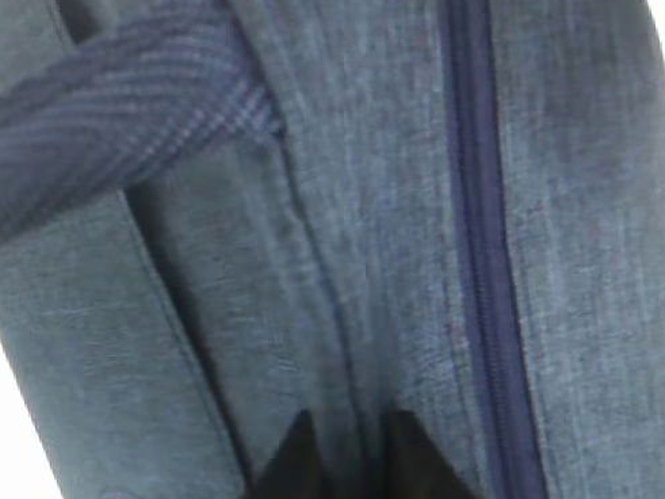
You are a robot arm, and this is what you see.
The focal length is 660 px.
Vertical offset of the bag at (354,204) w.r.t. gripper axis, gripper frame. A rough figure will do. Answer in a sentence.
The up/down offset of the bag at (354,204) from the tool axis, in the tool frame, is 49 mm up.
How far is the zipper displaced vertically from the end effector's aim, in the end effector frame? A rough figure will do. Answer in a sentence.
In the tool frame, the up-or-down offset from the tool line to the zipper is 54 mm up.
I need to line up with the zipper. How far sideways? A rough figure will do. Answer in a sentence.
Taken left-right from the claw, the zipper is located 19 mm to the right.
Moving forward 20 mm along where it's aimed, does the hand stay short of the zipper?
No
